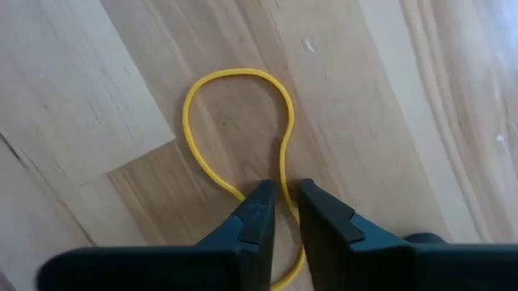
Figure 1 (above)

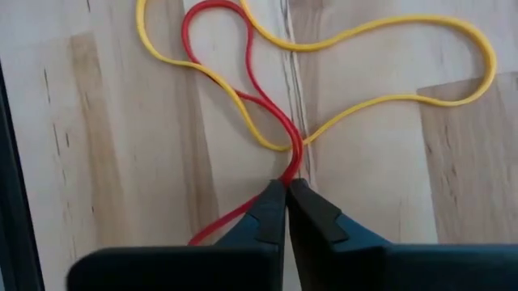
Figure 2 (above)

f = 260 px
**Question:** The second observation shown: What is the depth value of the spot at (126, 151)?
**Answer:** 11.6cm from the camera.

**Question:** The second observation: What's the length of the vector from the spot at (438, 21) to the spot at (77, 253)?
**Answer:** About 18.4cm, straight-line.

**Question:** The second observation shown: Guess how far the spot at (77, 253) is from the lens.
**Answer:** 12.2cm.

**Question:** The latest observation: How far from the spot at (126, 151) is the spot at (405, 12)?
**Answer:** About 12.9cm apart.

